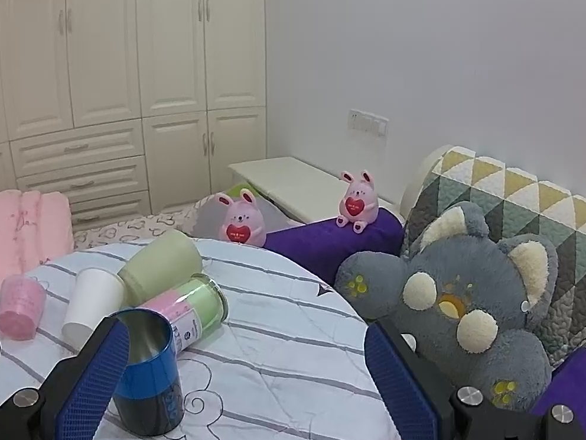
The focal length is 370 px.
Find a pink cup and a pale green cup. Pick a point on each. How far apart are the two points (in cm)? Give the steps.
Pink cup: at (20, 304), depth ≈ 39.1 cm
Pale green cup: at (160, 266), depth ≈ 46.4 cm
Offset in the image plane ≈ 18.0 cm
Depth offset = 46.4 − 39.1 = 7.3 cm
Straight-line distance = √(offset in the image plane² + depth offset²) = √(18.0² + 7.3²) = 19.4 cm
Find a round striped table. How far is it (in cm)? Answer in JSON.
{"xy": [252, 416], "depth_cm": 31.4}
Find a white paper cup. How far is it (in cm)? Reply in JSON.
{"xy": [91, 304], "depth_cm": 39.2}
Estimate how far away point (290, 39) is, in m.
1.822
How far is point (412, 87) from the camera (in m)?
1.165
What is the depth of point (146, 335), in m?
0.287
